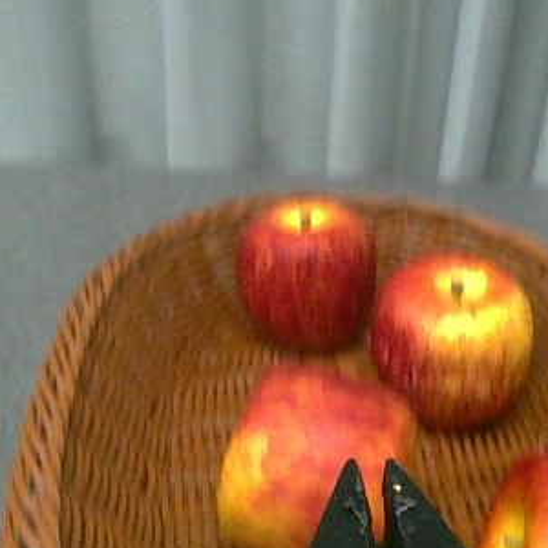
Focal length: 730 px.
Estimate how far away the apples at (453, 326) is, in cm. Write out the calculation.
Real size: about 7.6 cm
Endpoints: (433, 429), (468, 257)
Apparent size = sqrt((468 - 433)^2 + (429 - 257)^2) = 176 px
Distance = focal length * real size / apparent size = 730 * 7.6 / 176 = 31.5 cm
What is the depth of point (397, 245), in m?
0.405
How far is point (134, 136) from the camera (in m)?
0.681
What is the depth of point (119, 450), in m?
0.280
